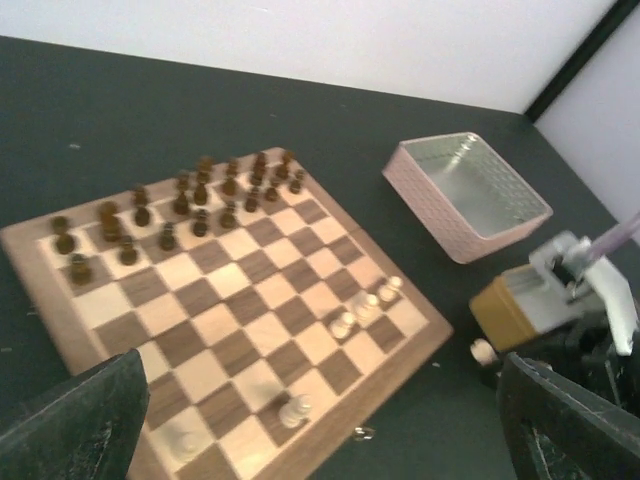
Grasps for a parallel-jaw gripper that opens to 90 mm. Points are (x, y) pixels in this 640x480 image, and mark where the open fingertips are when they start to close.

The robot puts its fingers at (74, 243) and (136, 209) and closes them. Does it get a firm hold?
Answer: No

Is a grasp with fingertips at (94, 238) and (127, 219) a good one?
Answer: Yes

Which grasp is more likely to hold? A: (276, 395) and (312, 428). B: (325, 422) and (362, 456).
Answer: A

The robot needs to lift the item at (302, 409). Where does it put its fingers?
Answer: [[270, 404], [314, 422]]

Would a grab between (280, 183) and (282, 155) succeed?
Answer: Yes

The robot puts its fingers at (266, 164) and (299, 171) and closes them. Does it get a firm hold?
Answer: Yes

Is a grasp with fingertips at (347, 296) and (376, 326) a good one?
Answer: Yes

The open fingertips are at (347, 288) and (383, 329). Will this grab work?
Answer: Yes

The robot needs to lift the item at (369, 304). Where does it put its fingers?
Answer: [[346, 290], [384, 327]]

